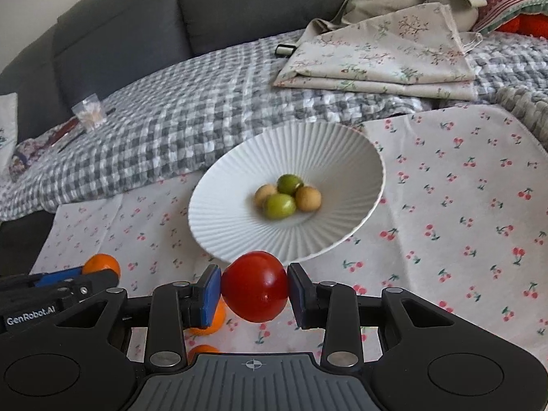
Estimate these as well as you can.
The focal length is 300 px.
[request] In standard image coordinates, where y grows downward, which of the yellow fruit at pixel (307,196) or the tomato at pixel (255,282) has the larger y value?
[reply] the tomato
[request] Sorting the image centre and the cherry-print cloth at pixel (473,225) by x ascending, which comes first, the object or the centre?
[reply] the centre
